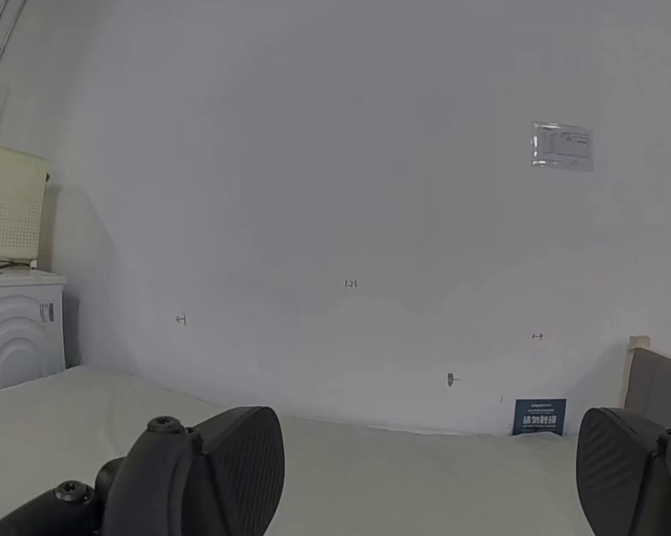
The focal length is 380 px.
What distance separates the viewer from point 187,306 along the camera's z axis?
1375mm

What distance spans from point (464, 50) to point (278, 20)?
741mm

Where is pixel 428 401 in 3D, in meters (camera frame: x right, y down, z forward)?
(0.283, 0.434, 1.157)

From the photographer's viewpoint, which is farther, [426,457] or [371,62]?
[371,62]

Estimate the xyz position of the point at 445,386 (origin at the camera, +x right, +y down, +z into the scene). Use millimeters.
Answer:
(338, 384, 1144)

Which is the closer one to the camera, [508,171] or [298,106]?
[508,171]

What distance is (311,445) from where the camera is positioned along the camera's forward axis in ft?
3.32

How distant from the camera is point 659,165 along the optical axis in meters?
0.96

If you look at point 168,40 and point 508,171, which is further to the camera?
point 168,40

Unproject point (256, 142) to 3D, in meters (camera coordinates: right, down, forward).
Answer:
(-0.298, -0.438, 1.315)

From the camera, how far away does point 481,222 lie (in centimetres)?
112.4

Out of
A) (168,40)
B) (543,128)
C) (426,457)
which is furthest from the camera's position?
(168,40)

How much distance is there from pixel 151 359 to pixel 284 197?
0.84 metres

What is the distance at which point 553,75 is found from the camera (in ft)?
3.47

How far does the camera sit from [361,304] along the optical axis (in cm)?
121.4

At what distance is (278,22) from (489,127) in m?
0.93

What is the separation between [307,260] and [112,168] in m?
1.02

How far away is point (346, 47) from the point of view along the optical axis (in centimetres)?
123.7

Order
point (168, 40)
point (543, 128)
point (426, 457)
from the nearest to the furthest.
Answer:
1. point (426, 457)
2. point (543, 128)
3. point (168, 40)

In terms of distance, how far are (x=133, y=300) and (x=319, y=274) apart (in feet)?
2.66

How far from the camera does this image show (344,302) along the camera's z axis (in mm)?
1227

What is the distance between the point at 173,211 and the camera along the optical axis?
1400 mm

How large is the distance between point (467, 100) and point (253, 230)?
0.85 m
